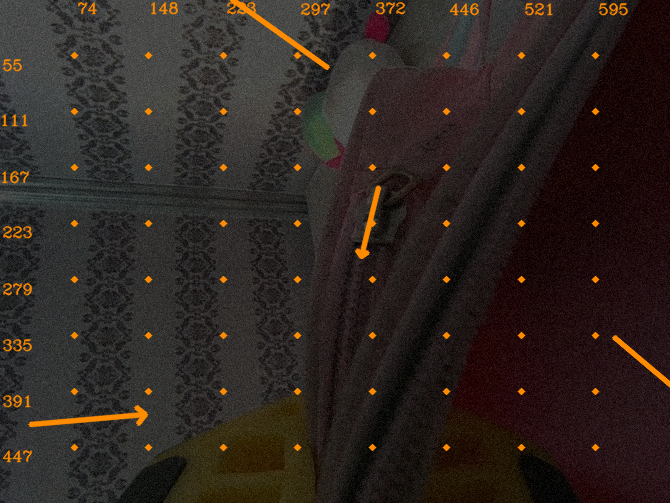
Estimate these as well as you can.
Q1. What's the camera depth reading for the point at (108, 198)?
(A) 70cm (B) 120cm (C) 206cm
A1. A

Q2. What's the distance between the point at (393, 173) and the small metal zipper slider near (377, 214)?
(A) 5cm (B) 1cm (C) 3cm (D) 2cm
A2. B

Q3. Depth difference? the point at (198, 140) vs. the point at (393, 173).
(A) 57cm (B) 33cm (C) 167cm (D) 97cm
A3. A

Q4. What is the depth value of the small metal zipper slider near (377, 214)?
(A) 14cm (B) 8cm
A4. B

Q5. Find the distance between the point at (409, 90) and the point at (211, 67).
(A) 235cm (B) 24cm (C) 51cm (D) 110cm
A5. C

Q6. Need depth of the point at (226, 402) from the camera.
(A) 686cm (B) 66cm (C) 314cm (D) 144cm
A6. B

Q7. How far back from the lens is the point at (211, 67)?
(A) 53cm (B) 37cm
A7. A

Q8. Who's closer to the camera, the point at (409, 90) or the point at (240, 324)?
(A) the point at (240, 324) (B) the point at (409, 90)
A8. B

